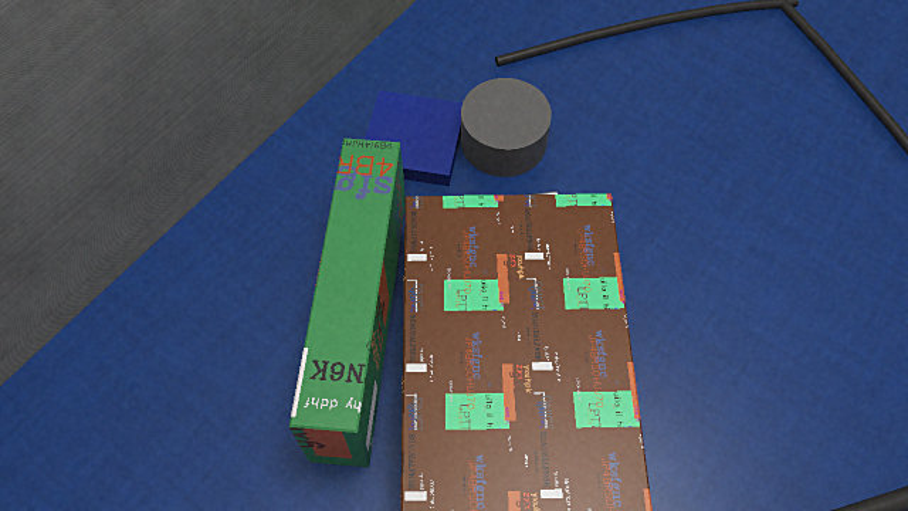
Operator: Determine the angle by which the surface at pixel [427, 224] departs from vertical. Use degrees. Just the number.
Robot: 90
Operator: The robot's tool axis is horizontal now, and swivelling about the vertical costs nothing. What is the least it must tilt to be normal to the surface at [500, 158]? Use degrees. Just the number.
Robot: 0
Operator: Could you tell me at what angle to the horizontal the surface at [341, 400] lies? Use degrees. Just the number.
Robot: 0
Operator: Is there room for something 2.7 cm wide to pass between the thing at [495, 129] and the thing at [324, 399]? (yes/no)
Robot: Yes.
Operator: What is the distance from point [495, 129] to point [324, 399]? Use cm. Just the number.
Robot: 16.4
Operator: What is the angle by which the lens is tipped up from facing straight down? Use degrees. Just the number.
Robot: 29
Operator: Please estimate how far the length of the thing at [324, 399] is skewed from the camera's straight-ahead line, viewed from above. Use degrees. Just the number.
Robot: 5
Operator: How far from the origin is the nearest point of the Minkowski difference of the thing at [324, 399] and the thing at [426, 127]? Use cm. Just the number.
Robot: 1.4
